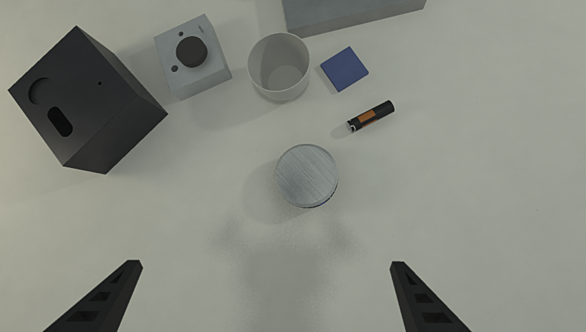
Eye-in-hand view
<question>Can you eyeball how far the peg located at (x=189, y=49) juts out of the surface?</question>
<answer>About 1.1 cm</answer>
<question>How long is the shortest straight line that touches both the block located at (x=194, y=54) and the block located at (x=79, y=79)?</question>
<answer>About 2.9 cm</answer>
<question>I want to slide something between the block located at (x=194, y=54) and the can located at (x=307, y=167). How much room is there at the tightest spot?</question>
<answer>About 15.7 cm</answer>
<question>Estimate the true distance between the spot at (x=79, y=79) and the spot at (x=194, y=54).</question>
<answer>About 16.3 cm</answer>
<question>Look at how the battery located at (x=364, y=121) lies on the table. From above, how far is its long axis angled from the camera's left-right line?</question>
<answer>About 26°</answer>
